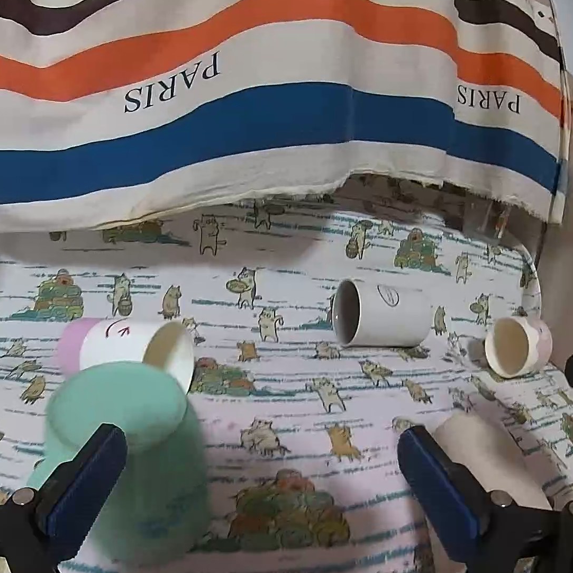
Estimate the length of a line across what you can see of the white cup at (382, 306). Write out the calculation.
Real size: about 7.5 cm
Edges: (382, 346), (383, 284)
Size in pixels = sqrt((383 - 382)^2 + (346 - 284)^2) = 62 px
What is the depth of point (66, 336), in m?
0.25
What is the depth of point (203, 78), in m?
0.25
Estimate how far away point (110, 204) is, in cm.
28.6
